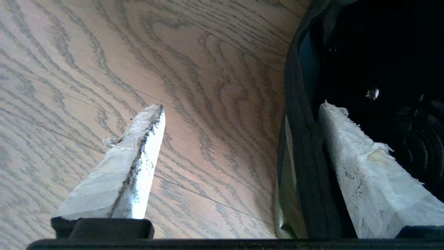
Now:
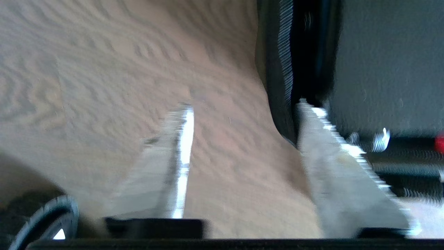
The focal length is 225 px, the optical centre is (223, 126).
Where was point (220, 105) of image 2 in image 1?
[199, 205]
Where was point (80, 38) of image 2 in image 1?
[11, 79]
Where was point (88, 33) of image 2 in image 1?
[28, 76]
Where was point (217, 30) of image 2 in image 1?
[221, 119]
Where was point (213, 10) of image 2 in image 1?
[222, 97]
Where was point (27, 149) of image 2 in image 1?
out of view
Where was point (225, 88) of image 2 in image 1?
[212, 187]
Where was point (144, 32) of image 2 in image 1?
[121, 98]
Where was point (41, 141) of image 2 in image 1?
out of view
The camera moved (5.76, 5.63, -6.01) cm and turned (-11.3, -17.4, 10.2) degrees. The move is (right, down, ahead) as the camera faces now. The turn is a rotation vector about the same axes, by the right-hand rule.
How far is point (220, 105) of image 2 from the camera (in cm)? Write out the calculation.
In image 1: (199, 205)
Lens distortion: small
Without the rotation = (199, 205) rotated by (11.3, 17.4, -10.2) degrees = (278, 156)
Shift in x = 278 − 220 = 58 px
Pixels from centre = 278 − 223 = 55 px
Depth = (focal length × move right − pixels from centre × move ahead) ÷ shift = (225 × 5.76 − 55 × (-6.01)) ÷ 58 = (1296 − (-330.55)) ÷ 58 = 1626.55 ÷ 58 = 28.0 cm
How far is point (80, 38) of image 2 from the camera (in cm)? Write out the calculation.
In image 1: (11, 79)
Lens distortion: small
Without the rotation = (11, 79) rotated by (11.3, 17.4, -10.2) degrees = (101, 72)
Shift in y = 72 − 38 = 34 px
Pixels from centre = 72 − 126 = -54 px
Depth = (focal length × move down − pixels from centre × move ahead) ÷ shift = (225 × 5.63 − (-54) × (-6.01)) ÷ 34 = (1266.75 − 324.54) ÷ 34 = 942.21 ÷ 34 = 27.7 cm
